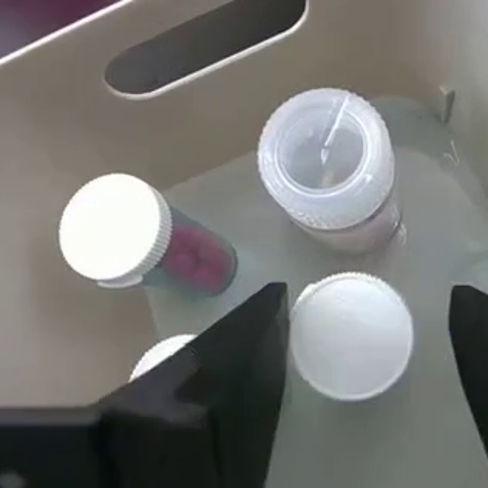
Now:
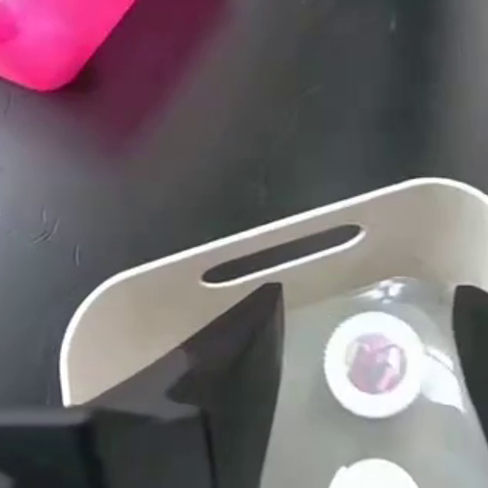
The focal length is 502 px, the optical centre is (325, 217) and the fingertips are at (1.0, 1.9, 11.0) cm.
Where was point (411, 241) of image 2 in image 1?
[380, 26]
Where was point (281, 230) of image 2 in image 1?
out of view
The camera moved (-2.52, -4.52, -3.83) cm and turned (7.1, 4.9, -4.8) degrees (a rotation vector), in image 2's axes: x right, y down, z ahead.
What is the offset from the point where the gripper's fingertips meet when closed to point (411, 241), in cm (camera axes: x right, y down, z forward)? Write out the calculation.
Same point in image 1: (380, 26)
Lens distortion: small
With the camera's turn undone = (380, 26) rotated by (-7.1, -4.9, 4.8) degrees = (348, 99)
Shift in y = 99 − 241 = -142 px
Pixels from centre = 99 − 217 = -118 px
Depth = (focal length × move down − pixels from centre × move ahead) ÷ shift = (502 × (-4.52) − (-118) × (-3.83)) ÷ (-142) = (-2269.04 − 451.94) ÷ (-142) = -2720.98 ÷ (-142) = 19.2 cm
Right of the camera = (x − centre x) × depth ÷ focal length = (411 − 325) × 19.2 ÷ 502 = 3.3 cm
Down from the camera = (y − centre y) × depth ÷ focal length = (241 − 217) × 19.2 ÷ 502 = 0.9 cm
Offset = (right, down, depth) − fingertips = (3.3, 0.9, 19.2) − (1.0, 1.9, 11.0) = (2.3, -1.0, 8.2) cm
If I closed now, would that point be between the fingertips? no
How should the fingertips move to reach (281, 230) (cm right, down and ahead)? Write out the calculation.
Same point in image 1: out of view, so can't triangulate
Depth by eye ≈ 15.8 cm
Right of the camera = (x − centre x) × depth ÷ focal length = (281 − 325) × 15.8 ÷ 502 = -1.4 cm
Down from the camera = (y − centre y) × depth ÷ focal length = (230 − 217) × 15.8 ÷ 502 = 0.4 cm
Offset = (right, down, depth) − fingertips = (-1.4, 0.4, 15.8) − (1.0, 1.9, 11.0) = (-2.4, -1.5, 4.8) cm
If I closed now, would that point be between the fingertips? no
